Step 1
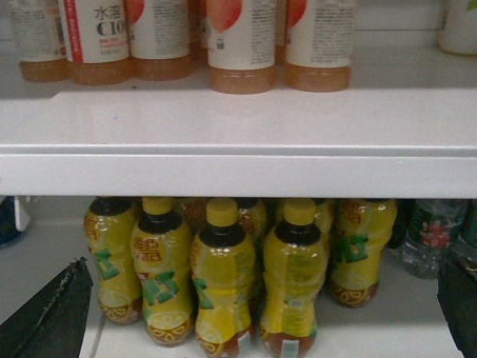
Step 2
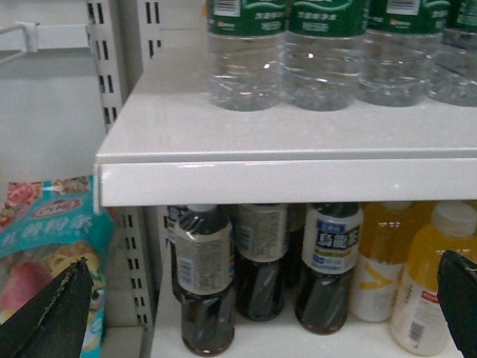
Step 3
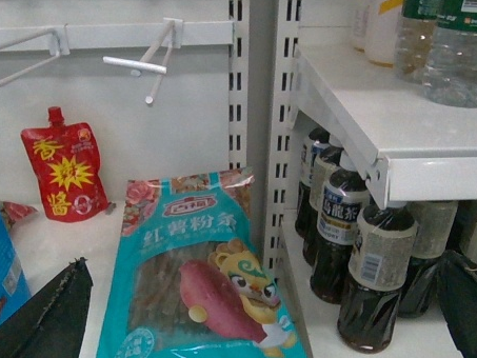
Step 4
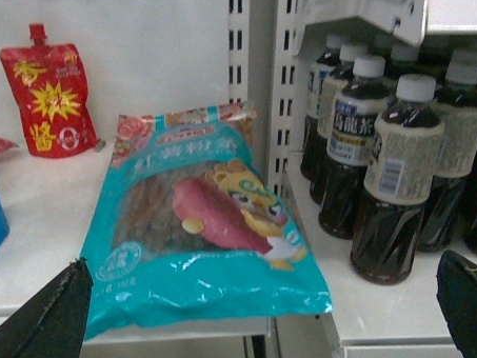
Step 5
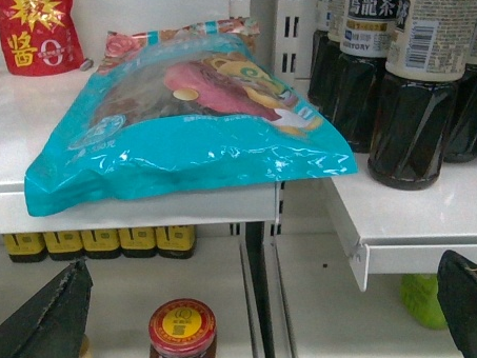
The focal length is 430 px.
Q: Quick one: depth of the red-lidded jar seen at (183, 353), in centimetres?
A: 42 cm
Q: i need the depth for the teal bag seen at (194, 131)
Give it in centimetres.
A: 27 cm
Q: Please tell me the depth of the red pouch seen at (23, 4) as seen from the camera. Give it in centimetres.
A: 49 cm
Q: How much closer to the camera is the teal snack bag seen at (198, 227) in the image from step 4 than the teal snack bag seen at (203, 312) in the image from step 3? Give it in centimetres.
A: 6 cm
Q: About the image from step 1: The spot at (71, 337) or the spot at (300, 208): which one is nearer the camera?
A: the spot at (71, 337)
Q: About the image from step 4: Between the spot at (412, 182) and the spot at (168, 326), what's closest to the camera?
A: the spot at (168, 326)
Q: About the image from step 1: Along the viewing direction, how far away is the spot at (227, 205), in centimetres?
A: 41 cm
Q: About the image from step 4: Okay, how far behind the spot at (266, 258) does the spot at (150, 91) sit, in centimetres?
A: 27 cm
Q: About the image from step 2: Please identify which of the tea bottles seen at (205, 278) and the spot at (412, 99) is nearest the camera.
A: the spot at (412, 99)
